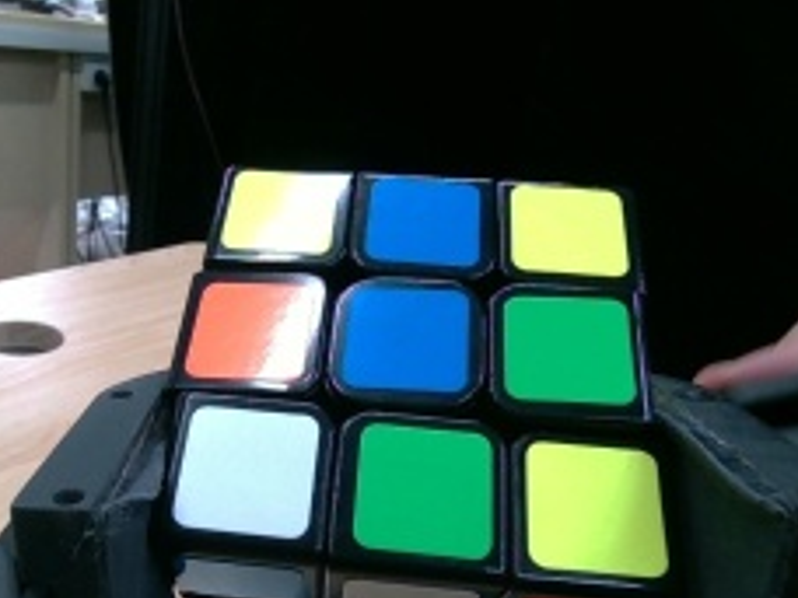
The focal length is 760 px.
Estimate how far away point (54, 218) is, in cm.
182.5
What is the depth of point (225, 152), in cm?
143.8
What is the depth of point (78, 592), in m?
0.074
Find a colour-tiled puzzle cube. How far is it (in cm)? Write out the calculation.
Position in the image: (414, 508)
Edges: (176, 412), (655, 438)
Span in the image = √((655 - 176)² + (438 - 412)²) = 480 px
Actual span ≈ 5.6 cm
Depth = focal length · actual span / span in the image = 760 · 5.6 / 480 = 8.9 cm
